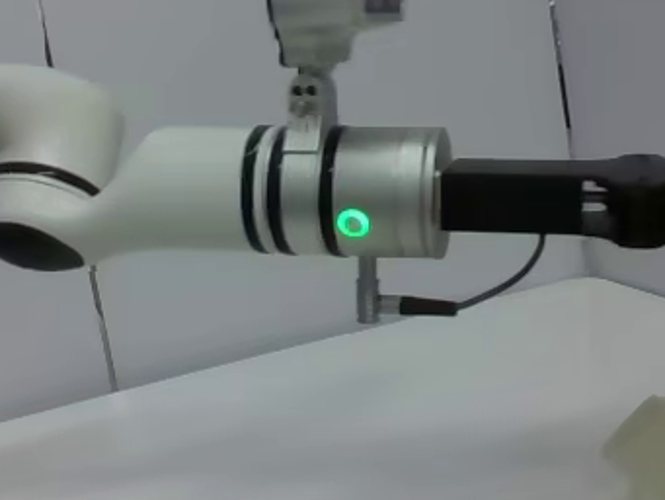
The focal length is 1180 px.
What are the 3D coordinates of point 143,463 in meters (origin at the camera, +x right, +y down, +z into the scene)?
(-0.117, 0.131, 0.739)

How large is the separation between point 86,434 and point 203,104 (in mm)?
256

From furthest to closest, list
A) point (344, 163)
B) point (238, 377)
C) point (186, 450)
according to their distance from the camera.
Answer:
point (238, 377), point (186, 450), point (344, 163)

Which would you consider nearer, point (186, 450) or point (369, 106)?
point (186, 450)

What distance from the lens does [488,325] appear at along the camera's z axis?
0.917 meters

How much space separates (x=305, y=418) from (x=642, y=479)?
0.321 m

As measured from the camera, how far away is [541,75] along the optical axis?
0.965 m

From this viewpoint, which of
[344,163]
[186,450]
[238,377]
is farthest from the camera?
[238,377]

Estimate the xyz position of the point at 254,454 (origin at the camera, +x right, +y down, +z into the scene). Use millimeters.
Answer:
(-48, 124, 728)

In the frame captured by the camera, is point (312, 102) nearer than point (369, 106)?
Yes

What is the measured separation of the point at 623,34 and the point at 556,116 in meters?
0.117

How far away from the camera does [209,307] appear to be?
3.012 feet

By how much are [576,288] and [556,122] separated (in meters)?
0.138

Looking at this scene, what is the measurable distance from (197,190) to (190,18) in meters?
0.383

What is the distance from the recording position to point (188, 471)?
0.716 metres

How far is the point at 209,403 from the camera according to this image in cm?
83.4

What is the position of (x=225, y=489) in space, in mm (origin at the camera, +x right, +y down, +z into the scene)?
(-61, 135, 680)

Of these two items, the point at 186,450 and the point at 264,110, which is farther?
the point at 264,110

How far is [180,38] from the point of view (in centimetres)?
87.1

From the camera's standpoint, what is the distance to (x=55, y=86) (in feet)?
1.823

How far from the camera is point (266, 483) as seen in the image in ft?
2.233

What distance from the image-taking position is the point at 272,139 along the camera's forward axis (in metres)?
0.515

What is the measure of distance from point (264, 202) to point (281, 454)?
0.840 feet
